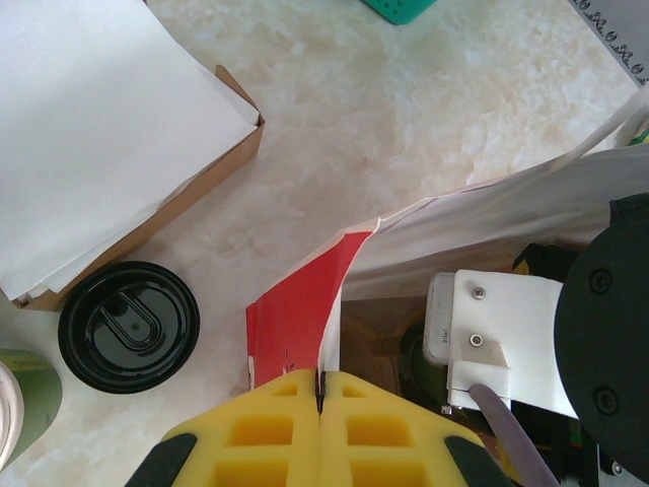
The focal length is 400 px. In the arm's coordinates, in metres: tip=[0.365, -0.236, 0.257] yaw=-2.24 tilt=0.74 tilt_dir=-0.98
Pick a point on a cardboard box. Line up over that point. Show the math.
Cardboard box: pixel (230, 161)
Spot straight below the gripper: (237, 359)
Offset right in the picture ≈ -0.016 m
Offset up in the picture ≈ 0.153 m
Picture right, in the arm's axes = (cos(yaw), sin(yaw)) = (cos(-2.24), sin(-2.24)) = (-0.620, -0.784)
Picture up, in the arm's axes = (-sin(yaw), cos(yaw)) = (0.784, -0.620)
Move = offset right × picture right + offset up × picture up = -0.016 × (-0.620, -0.784) + 0.153 × (0.784, -0.620) = (0.130, -0.082) m
New position = tip + move = (0.365, -0.236) + (0.130, -0.082) = (0.495, -0.318) m
Distance to move = √(0.130² + (-0.082)²) = 0.154 m
Lined up to begin with (within 0.02 m)? 0.154 ≥ 0.02, so no
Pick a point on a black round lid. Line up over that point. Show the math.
Black round lid: pixel (129, 317)
Spot straight below the gripper: (237, 359)
Offset right in the picture ≈ -0.080 m
Offset up in the picture ≈ 0.030 m
Picture right, in the arm's axes = (cos(yaw), sin(yaw)) = (cos(-2.24), sin(-2.24)) = (-0.620, -0.784)
Picture up, in the arm's axes = (-sin(yaw), cos(yaw)) = (0.784, -0.620)
Move = offset right × picture right + offset up × picture up = -0.080 × (-0.620, -0.784) + 0.030 × (0.784, -0.620) = (0.073, 0.044) m
New position = tip + move = (0.365, -0.236) + (0.073, 0.044) = (0.438, -0.192) m
Distance to move = √(0.073² + 0.044²) = 0.085 m
Lined up to begin with (within 0.02 m)? 0.085 ≥ 0.02, so no
